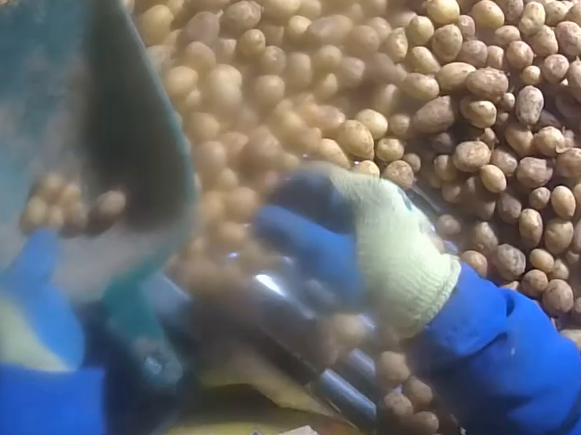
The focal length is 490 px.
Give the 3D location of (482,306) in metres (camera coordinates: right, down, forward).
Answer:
(0.122, 0.052, 0.286)

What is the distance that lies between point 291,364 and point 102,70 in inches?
11.88

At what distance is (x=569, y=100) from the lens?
415 mm

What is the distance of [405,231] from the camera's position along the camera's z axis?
0.976 ft

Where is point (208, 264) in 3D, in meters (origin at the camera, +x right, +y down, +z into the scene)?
(-0.072, 0.041, 0.427)

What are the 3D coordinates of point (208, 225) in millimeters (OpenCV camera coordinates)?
(-73, 7, 432)

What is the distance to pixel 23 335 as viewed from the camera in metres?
0.293

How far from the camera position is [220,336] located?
42.4cm

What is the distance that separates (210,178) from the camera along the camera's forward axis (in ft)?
1.416

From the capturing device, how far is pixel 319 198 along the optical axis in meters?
0.317

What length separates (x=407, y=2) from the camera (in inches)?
18.57

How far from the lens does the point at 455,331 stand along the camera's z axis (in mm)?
281

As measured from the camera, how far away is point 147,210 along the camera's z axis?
380 mm
